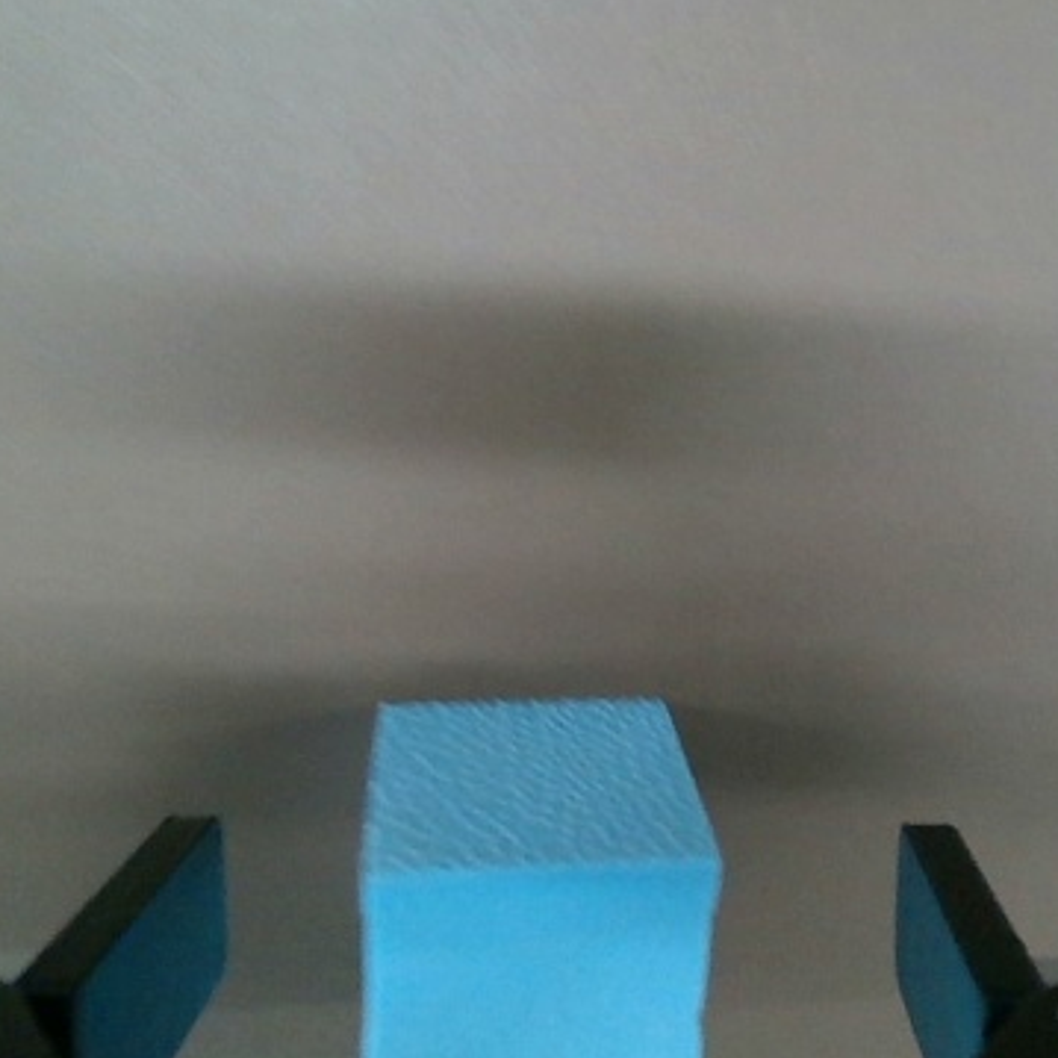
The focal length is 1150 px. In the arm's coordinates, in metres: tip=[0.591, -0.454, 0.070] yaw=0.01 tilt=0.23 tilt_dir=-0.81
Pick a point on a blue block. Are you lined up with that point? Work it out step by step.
Blue block: at (543, 903)
Going straight down, the gripper lands at: (528, 623)
Error right in the picture ~ -0.002 m
Error up in the picture ~ -0.023 m
Picture right, in the arm's axes = (cos(yaw), sin(yaw)) = (cos(0.01), sin(0.01)) = (1.000, 0.010)
Picture up, in the arm's axes = (-sin(yaw), cos(yaw)) = (-0.010, 1.000)
Move = error right * picture right + error up * picture up = -0.002 * (1.000, 0.010) + (-0.023) * (-0.010, 1.000) = (-0.002, -0.023) m
Target = tip + move = (0.591, -0.454) + (-0.002, -0.023) = (0.589, -0.477) m
Length of the move = sqrt((-0.002)**2 + (-0.023)**2) = 0.023 m
Lined up (within 0.02 m)? 0.023 >= 0.02, so no
